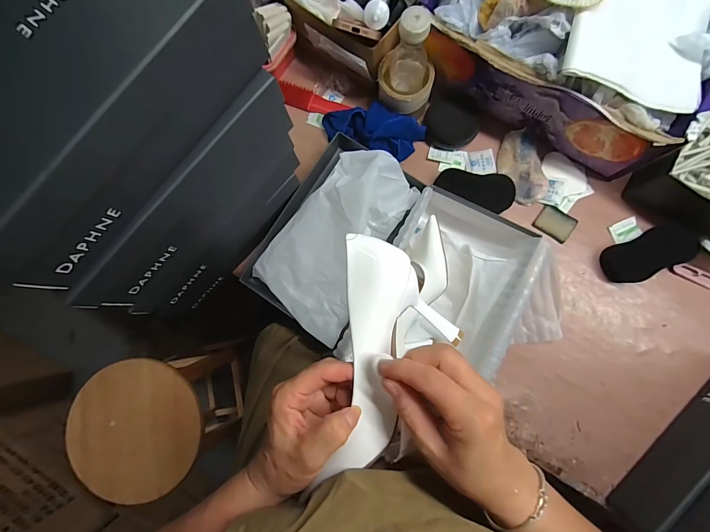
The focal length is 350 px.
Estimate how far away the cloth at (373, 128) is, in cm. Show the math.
Endpoints: (329, 112), (422, 141)
True span ≈ 16.9 cm
Apparent span = √((422 − 329)² + (141 − 112)²) = 97 px
Depth = focal length × true span ÷ apparent span = 350 × 16.9 ÷ 97 = 61.0 cm
